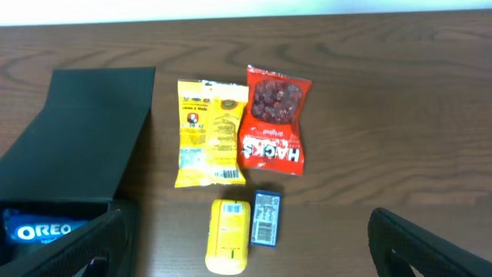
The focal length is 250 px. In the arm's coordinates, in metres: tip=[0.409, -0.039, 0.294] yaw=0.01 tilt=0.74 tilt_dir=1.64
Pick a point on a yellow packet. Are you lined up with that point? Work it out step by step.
Yellow packet: at (212, 100)
Where the gripper would land if lowered vertically: (255, 220)
Gap right in the picture ≈ -0.067 m
Gap up in the picture ≈ 0.183 m
Picture right, in the arm's axes = (cos(yaw), sin(yaw)) = (cos(0.01), sin(0.01)) = (1.000, 0.010)
Picture up, in the arm's axes = (-sin(yaw), cos(yaw)) = (-0.010, 1.000)
Move = gap right · picture right + gap up · picture up = -0.067 · (1.000, 0.010) + 0.183 · (-0.010, 1.000) = (-0.069, 0.182) m
Target = tip + move = (0.409, -0.039) + (-0.069, 0.182) = (0.340, 0.143) m
Length of the move = √((-0.069)² + 0.182²) = 0.195 m
Lined up (within 0.02 m)? 0.195 ≥ 0.02, so no
